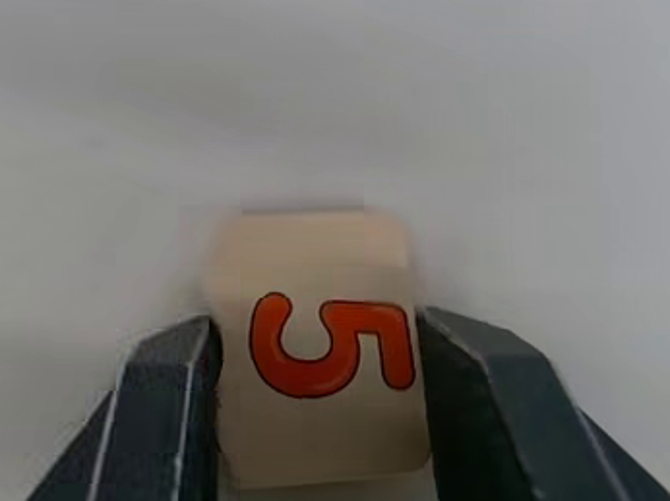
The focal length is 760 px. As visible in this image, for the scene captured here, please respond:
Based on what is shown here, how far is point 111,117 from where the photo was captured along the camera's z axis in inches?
4.42

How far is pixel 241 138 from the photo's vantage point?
114mm

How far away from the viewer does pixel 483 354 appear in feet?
0.266

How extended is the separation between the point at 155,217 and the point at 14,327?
0.025 metres

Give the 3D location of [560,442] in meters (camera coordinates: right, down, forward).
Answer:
(0.019, 0.017, 0.068)

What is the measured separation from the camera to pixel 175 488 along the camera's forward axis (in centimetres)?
6.2

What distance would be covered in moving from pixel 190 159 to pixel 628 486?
7.3 centimetres

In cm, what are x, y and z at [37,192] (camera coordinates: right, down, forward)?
(-4.3, -0.8, 10.6)

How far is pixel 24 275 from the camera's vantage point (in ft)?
0.329

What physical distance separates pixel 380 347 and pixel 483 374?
2.1cm

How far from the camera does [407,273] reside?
0.102 meters

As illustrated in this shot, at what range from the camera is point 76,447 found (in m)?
0.066

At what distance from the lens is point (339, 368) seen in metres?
0.095

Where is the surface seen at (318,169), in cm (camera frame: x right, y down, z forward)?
(-0.3, -1.2, 11.3)

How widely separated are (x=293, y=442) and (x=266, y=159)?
4.3 centimetres

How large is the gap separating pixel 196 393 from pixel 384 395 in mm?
27

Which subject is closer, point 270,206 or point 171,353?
point 171,353

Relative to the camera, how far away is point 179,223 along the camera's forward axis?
0.350 feet
